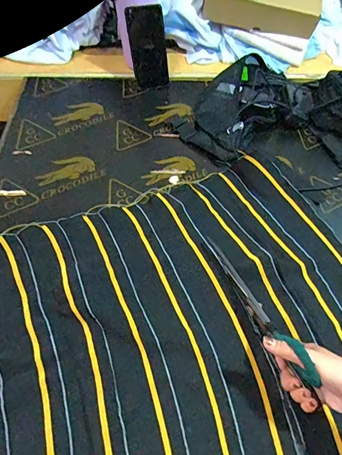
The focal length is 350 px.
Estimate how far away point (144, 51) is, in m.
0.775
